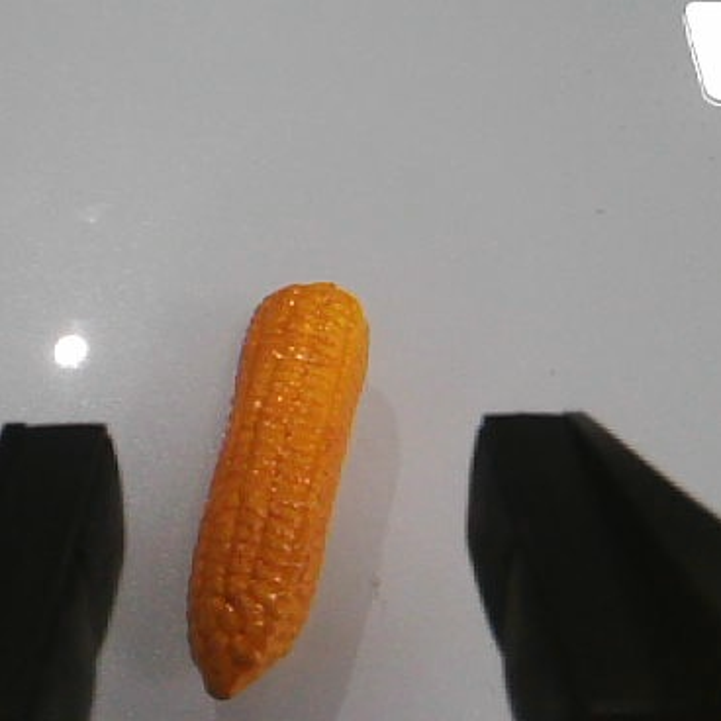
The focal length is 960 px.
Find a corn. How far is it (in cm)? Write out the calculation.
Position in the image: (306, 347)
Edges: (214, 477), (332, 504)
Apparent size = sqrt((332 - 214)**2 + (504 - 477)**2) = 121 px
Physical size ~ 3.8 cm
Depth = focal length * physical size / apparent size = 960 * 3.8 / 121 = 30.1 cm
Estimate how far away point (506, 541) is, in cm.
9.8
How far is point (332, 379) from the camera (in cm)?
31.8
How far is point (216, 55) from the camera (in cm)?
48.1
